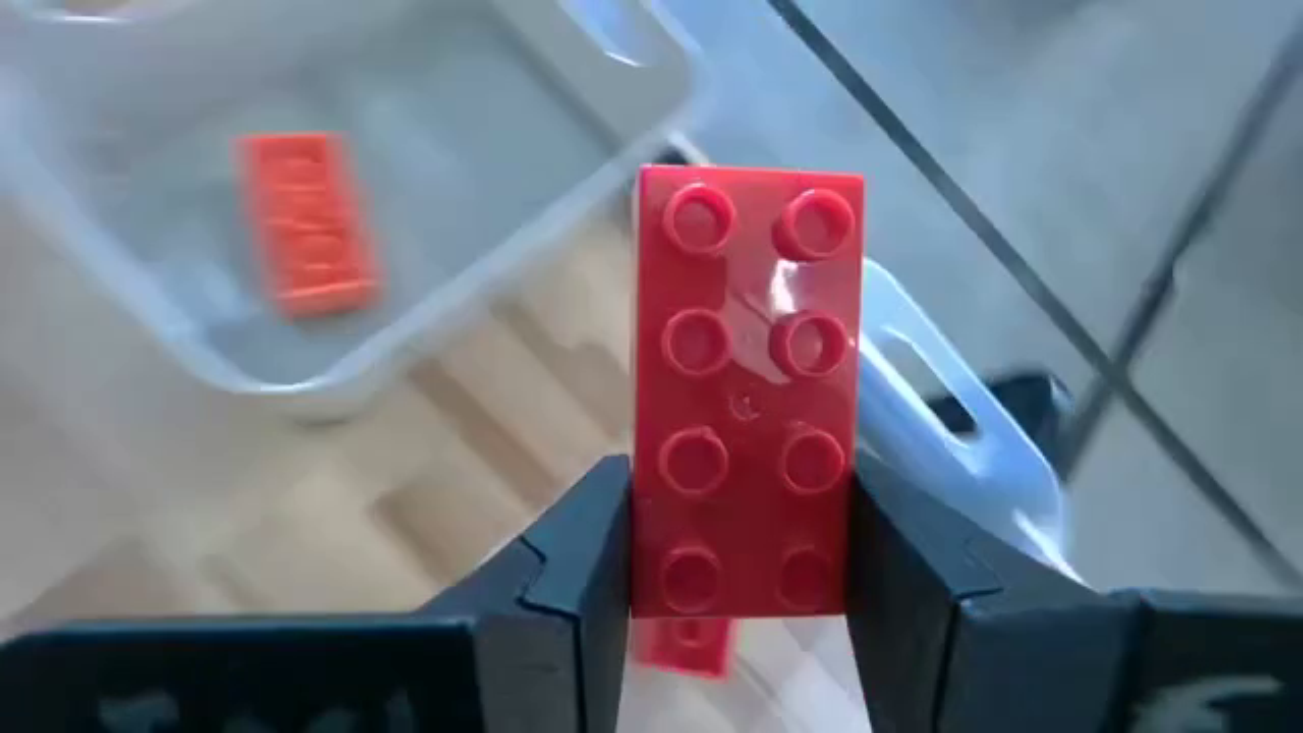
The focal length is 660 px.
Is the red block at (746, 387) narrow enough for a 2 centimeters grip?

no

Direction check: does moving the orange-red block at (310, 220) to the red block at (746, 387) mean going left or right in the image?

right

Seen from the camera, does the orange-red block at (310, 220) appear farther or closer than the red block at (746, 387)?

farther

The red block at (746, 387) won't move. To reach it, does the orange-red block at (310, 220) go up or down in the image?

down

